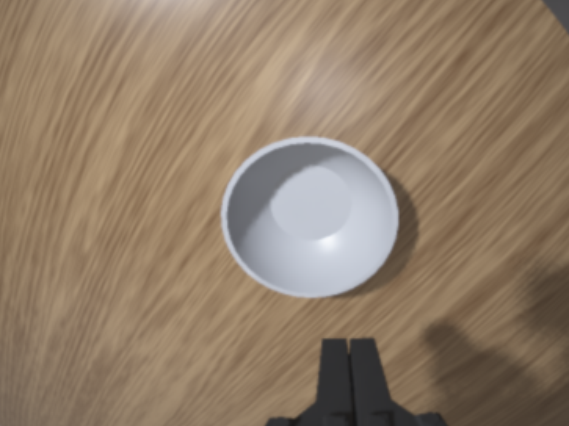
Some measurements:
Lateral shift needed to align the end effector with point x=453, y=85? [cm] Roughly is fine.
7 centimetres right

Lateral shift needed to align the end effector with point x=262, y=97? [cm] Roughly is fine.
4 centimetres left

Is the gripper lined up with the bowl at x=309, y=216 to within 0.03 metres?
yep

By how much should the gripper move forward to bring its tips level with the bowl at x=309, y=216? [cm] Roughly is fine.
approx. 11 centimetres

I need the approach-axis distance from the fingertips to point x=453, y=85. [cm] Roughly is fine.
approx. 11 centimetres

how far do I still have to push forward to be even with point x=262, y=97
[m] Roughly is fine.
approx. 0.11 metres

